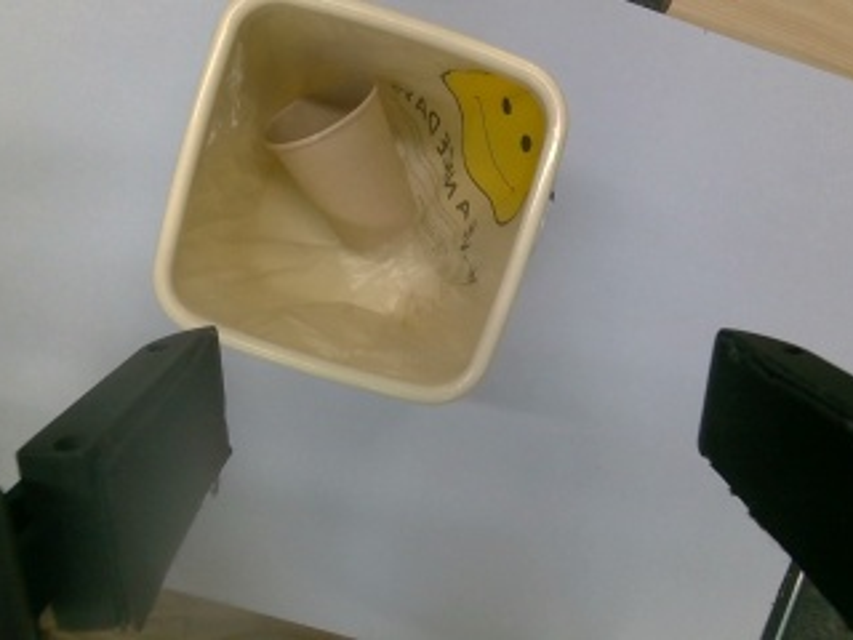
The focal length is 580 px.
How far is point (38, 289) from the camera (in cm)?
39.8
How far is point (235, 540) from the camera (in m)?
0.426
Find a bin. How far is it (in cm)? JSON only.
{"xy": [257, 265], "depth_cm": 37.1}
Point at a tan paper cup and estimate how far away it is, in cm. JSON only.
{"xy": [345, 166], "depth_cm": 33.4}
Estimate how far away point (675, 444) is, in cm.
42.0
